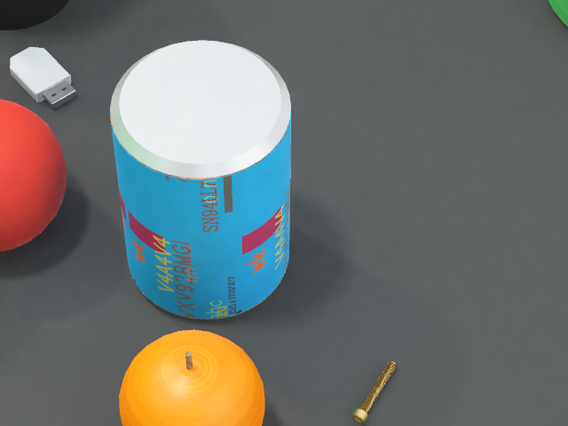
The distance from the camera to the surface at <373, 240> is 77.5 cm.
The distance from the camera to the can near <204, 177> is 66.2 cm.
The distance from the camera to the surface at <194, 195> is 67.1 cm.
The distance from the camera to the plug near <42, 76> is 82.4 cm.
The distance from the camera to the bolt near <374, 393> is 72.0 cm.
The distance from the camera to the surface at <104, 240> is 77.4 cm.
Of the pair the surface at <134, 144> and the surface at <81, 194>, the one farther out is the surface at <81, 194>.
For the surface at <226, 208> versus the surface at <303, 130>, the deeper object is the surface at <303, 130>.
